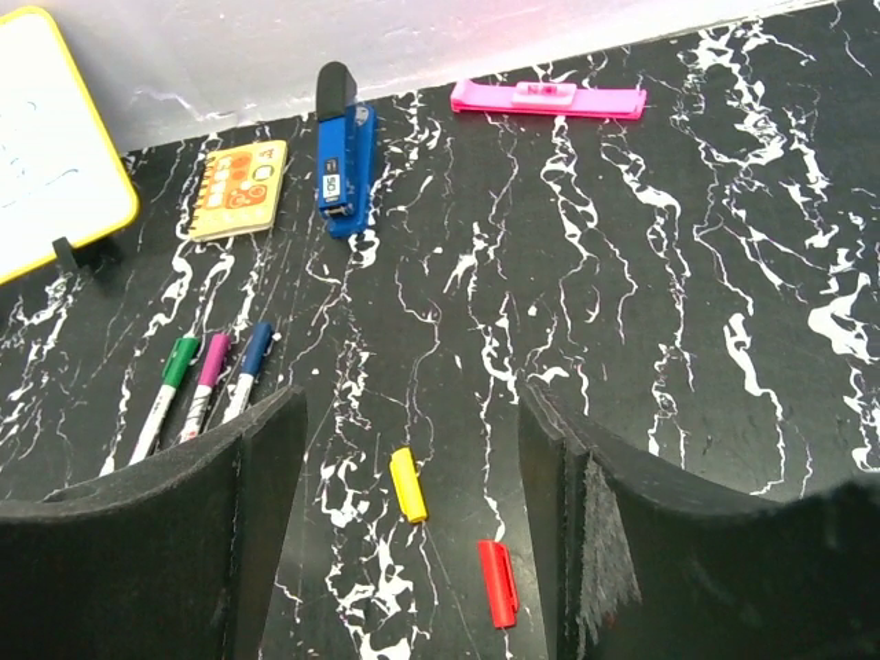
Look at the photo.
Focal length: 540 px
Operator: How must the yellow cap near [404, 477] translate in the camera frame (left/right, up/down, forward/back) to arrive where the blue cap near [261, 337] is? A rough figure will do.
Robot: left by 11 centimeters / up by 8 centimeters / forward by 8 centimeters
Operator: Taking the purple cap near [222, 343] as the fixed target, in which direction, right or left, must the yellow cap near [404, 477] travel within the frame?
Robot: left
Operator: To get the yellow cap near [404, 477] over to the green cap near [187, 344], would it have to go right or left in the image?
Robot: left
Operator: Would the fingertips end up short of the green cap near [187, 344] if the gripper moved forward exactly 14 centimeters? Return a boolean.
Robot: true
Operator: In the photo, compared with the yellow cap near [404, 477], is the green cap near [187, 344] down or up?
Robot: up
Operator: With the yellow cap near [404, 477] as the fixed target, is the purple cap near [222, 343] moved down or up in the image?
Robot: down
